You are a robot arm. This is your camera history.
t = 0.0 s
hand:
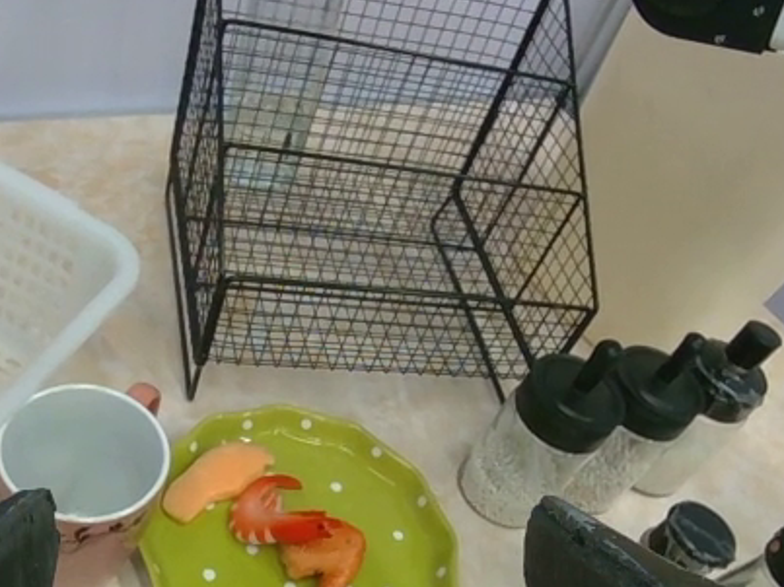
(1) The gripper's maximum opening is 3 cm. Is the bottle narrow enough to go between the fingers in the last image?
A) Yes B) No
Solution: B) No
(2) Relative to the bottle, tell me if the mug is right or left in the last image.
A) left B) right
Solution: A) left
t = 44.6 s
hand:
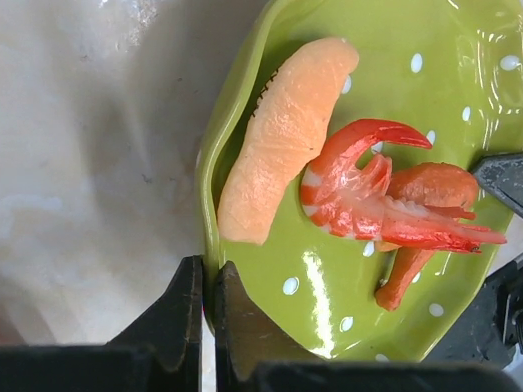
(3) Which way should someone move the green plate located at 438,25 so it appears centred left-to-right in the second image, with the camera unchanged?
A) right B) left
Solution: B) left
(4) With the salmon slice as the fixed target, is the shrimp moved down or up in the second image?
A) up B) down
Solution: A) up
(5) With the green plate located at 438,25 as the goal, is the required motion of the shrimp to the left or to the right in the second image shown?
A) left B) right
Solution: B) right
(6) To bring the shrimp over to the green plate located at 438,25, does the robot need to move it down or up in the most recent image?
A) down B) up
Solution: B) up
